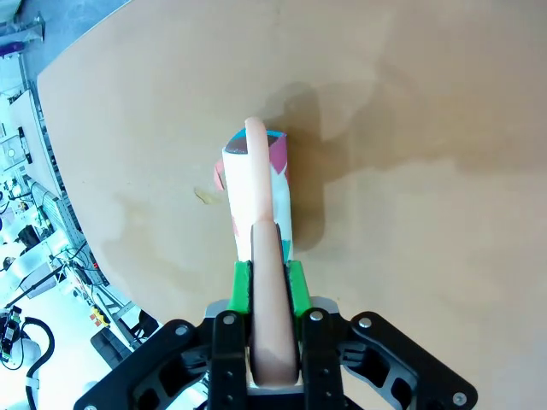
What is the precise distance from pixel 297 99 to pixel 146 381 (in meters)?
0.190

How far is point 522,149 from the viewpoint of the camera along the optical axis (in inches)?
5.16

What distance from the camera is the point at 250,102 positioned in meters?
0.231

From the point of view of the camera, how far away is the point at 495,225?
0.523 feet

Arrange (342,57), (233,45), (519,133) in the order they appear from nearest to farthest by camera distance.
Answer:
(519,133) → (342,57) → (233,45)

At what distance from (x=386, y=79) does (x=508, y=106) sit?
0.243 feet

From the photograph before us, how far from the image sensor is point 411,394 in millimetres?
82

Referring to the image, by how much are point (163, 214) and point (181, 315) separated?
23.7cm

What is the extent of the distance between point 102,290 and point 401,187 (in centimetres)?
211.8

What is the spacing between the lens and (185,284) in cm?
45.2

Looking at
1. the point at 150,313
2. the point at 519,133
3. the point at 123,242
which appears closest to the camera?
the point at 519,133

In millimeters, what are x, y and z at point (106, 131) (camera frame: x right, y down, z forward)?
(-244, -116, 397)

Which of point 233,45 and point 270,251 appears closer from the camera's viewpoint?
point 270,251

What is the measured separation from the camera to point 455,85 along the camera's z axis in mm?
141

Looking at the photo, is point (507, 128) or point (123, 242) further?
point (123, 242)

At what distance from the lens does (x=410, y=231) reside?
199mm

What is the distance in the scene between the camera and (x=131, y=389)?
80 mm

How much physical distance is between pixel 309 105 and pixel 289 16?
6.4 cm

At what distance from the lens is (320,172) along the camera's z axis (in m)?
0.223

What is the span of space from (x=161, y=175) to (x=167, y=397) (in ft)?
0.982

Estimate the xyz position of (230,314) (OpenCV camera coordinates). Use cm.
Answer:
(-1.7, 3.9, 11.4)

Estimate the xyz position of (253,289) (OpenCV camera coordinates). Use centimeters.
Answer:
(-0.9, 3.5, 13.7)

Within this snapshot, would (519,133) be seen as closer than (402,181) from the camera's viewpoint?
Yes
